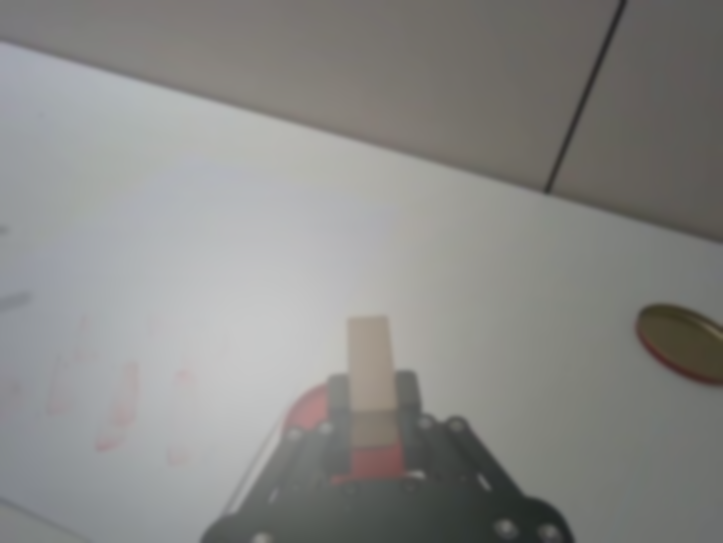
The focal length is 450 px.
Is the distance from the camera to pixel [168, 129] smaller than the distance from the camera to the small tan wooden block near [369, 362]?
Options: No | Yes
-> No
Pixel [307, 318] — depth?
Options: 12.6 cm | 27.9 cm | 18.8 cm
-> 27.9 cm
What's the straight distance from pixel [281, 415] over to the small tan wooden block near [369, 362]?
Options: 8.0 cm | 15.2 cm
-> 8.0 cm
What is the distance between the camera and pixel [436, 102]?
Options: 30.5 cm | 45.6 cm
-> 45.6 cm
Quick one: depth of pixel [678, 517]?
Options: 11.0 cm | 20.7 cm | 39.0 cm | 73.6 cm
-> 20.7 cm
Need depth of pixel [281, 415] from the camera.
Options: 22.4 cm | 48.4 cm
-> 22.4 cm
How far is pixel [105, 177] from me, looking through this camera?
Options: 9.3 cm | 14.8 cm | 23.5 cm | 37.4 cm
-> 37.4 cm
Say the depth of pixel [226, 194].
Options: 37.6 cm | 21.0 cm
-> 37.6 cm
